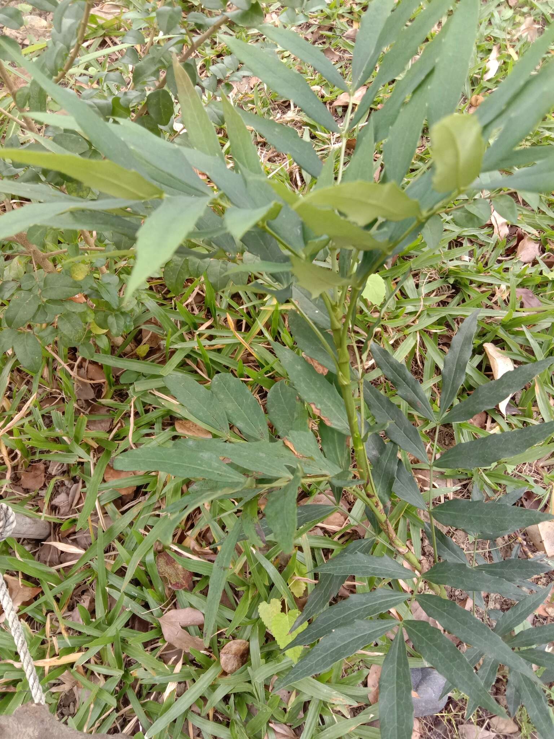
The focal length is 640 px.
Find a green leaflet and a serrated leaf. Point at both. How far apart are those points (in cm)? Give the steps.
Green leaflet: pixel (282, 81), depth ≈ 34.9 cm
Serrated leaf: pixel (350, 612), depth ≈ 44.0 cm
Difference across the image ≈ 32.9 cm
Depth difference = 44.0 - 34.9 = 9.1 cm
Total distance = sqrt(difference across the image^2 + depth difference^2) = sqrt(32.9^2 + 9.1^2) = 34.1 cm
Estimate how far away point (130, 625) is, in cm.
61.5
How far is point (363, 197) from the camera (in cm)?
23.7
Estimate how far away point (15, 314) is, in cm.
51.0
